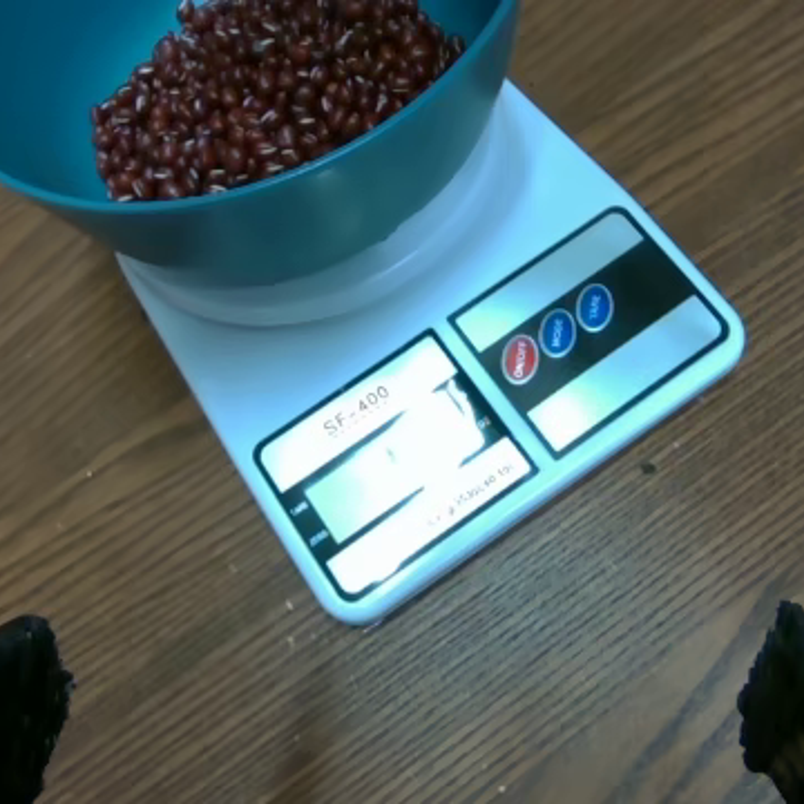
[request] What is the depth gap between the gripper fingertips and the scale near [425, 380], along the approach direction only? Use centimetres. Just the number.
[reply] 13.3
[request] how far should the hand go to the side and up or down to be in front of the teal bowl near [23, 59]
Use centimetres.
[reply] left 12.3, up 7.0
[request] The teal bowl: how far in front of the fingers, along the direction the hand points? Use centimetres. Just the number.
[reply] 17.7
